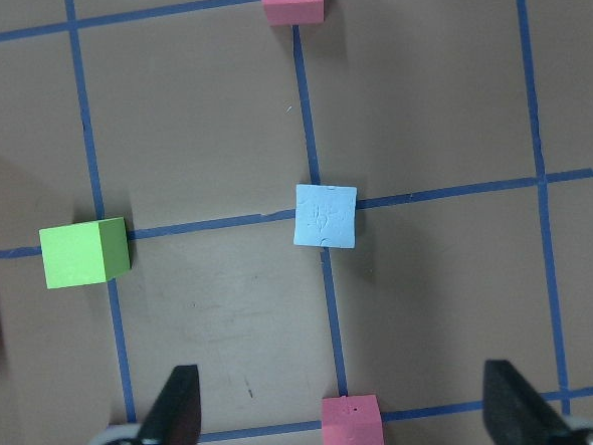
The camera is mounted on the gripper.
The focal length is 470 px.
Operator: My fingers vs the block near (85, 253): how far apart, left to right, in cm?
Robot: left 22.5
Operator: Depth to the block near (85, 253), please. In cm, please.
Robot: 45.4
